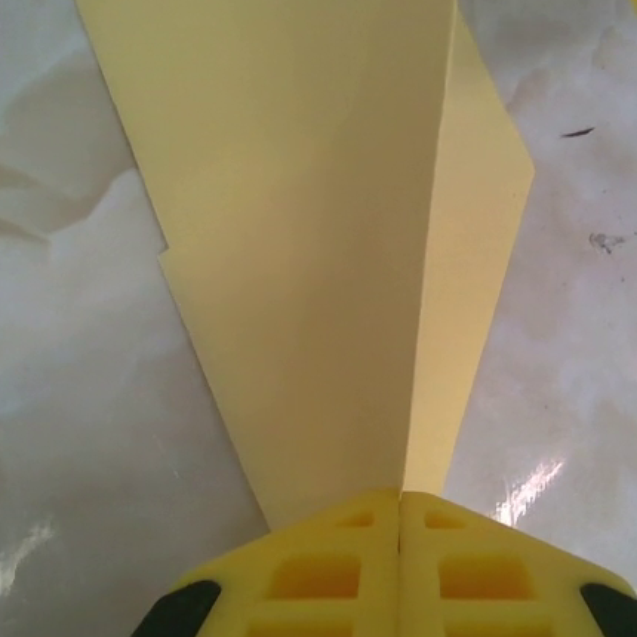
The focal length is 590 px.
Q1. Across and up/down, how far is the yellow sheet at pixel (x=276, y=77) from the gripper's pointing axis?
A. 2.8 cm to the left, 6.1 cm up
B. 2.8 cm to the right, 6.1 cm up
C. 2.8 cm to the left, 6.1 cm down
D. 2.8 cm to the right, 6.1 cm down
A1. A. 2.8 cm to the left, 6.1 cm up

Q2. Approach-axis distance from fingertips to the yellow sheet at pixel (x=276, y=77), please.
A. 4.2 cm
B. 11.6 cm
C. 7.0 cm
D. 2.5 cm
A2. C. 7.0 cm

